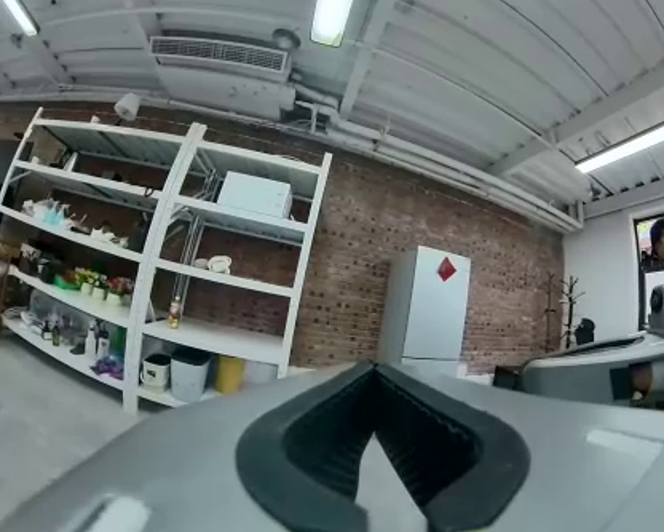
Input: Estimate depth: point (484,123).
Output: About 181.1 cm.
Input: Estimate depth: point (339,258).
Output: About 222.3 cm.
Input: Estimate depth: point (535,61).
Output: About 100.3 cm.
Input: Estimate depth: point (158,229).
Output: About 138.5 cm.
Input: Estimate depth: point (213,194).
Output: About 202.3 cm.
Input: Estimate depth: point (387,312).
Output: About 207.3 cm.
